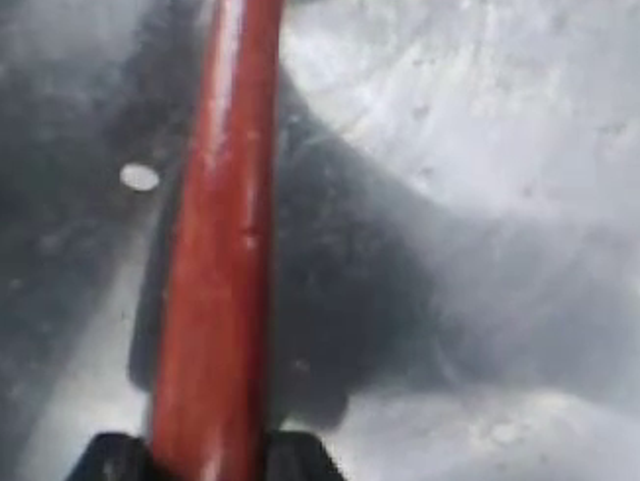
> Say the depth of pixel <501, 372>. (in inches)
About 5.8 in.
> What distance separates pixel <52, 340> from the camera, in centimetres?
About 13.6 cm.
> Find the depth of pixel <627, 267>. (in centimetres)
About 14.4 cm.
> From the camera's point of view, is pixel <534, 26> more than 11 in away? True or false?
False.
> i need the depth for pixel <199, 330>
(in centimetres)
About 10.5 cm.
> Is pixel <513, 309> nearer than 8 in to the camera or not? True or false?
True.
